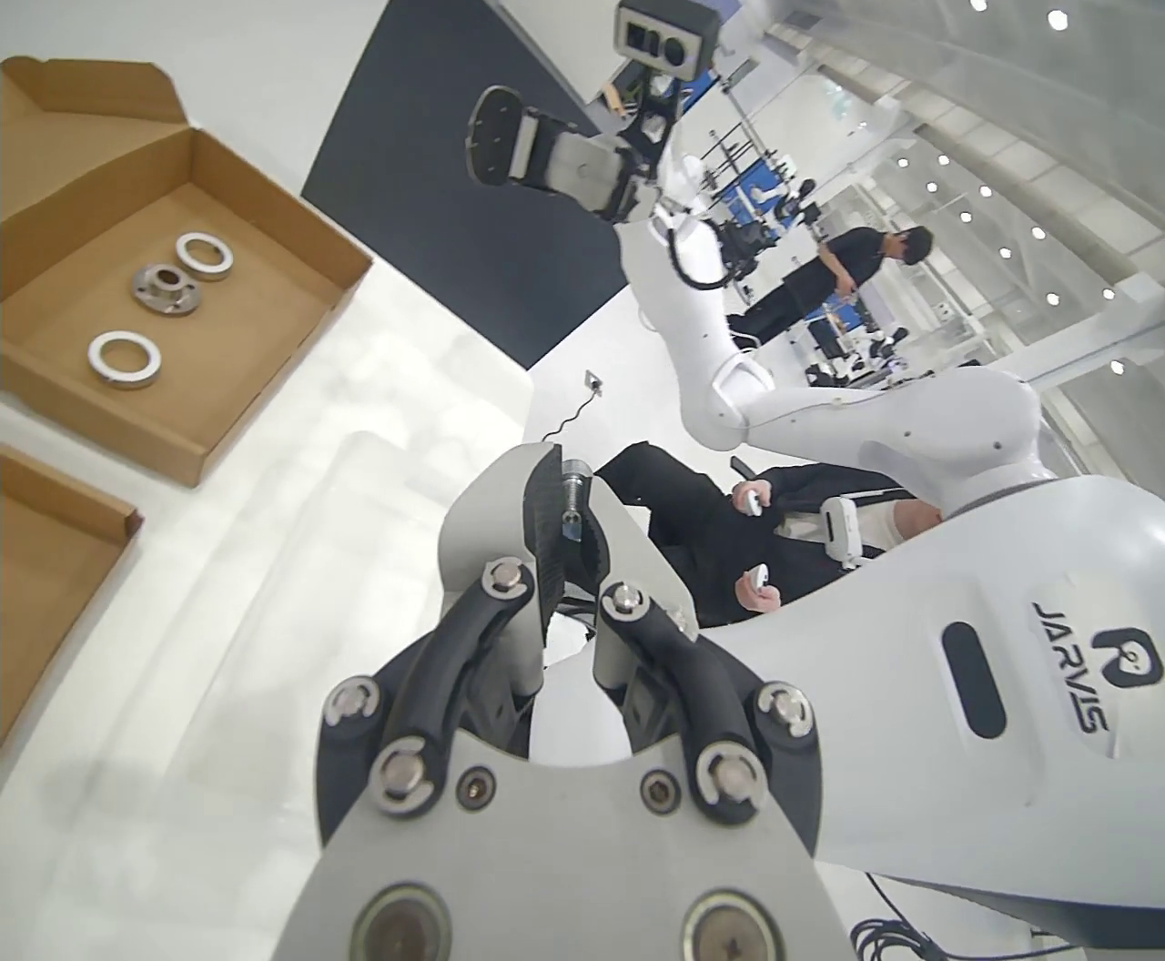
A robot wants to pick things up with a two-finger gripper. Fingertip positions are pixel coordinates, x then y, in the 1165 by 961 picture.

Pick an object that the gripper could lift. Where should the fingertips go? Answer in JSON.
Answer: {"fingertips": [[123, 297], [200, 276]]}

